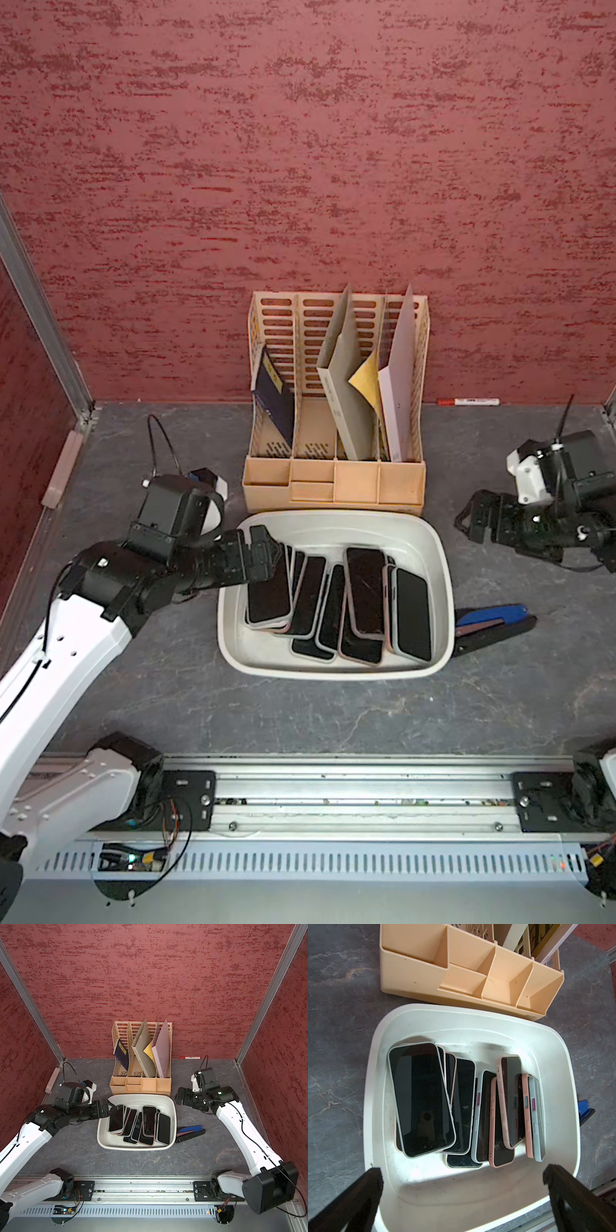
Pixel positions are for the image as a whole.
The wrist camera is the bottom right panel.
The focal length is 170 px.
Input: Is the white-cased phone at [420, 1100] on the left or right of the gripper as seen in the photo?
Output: left
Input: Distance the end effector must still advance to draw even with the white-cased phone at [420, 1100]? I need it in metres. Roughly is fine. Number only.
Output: 0.15
